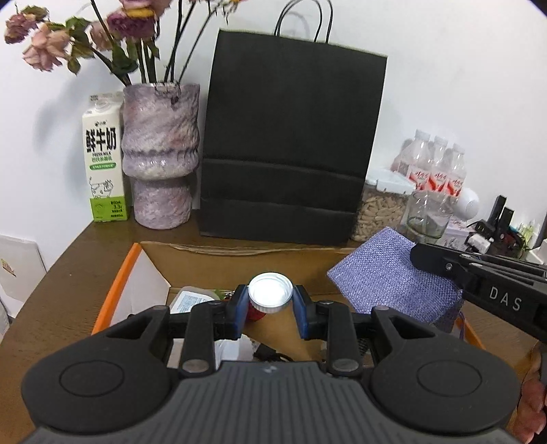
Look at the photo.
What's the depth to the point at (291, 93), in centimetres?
Estimated at 32.8 cm.
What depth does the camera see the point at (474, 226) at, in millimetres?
567 mm or so.
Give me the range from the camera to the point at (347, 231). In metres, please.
It's 0.428 m away.
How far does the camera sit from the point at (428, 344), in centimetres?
That's 6.2 cm.
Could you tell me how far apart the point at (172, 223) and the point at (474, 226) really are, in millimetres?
771 mm or so.
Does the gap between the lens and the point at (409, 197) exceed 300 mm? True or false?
True.
